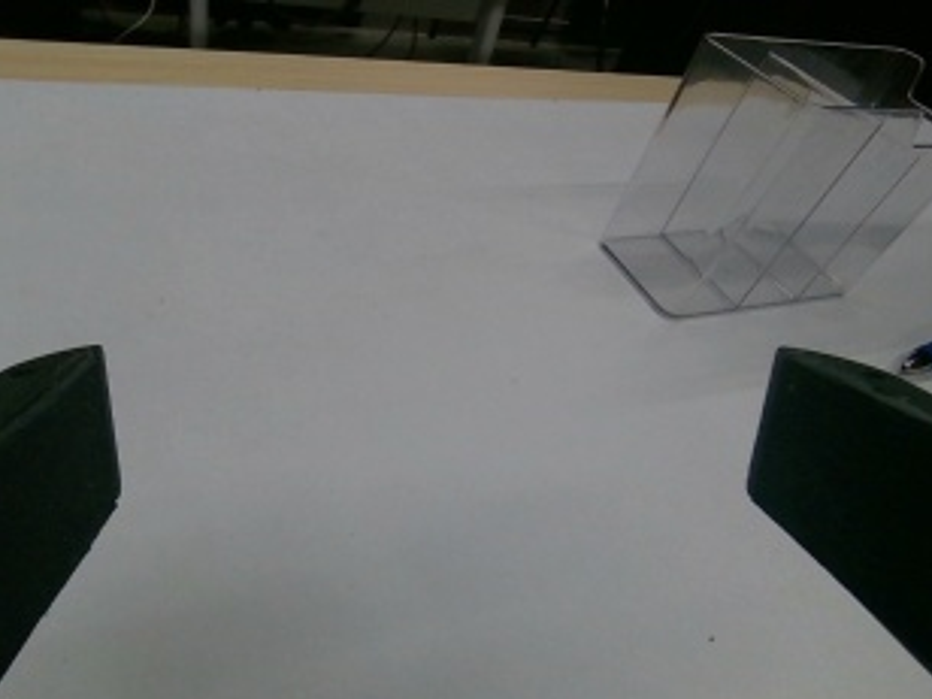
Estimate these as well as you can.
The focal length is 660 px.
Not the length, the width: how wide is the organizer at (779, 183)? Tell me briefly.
The estimated width of the organizer at (779, 183) is 163 mm.

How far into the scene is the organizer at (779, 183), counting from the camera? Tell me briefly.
From the lens, the organizer at (779, 183) is about 261 mm away.

